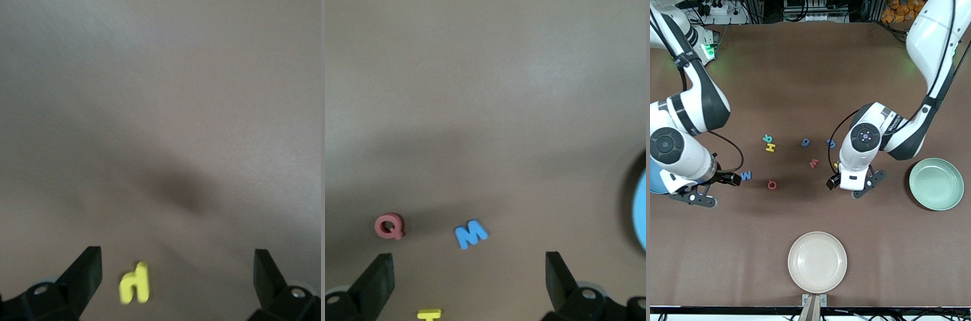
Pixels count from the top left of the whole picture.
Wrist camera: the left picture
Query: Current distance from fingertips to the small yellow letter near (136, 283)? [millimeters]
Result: Approximately 80 millimetres.
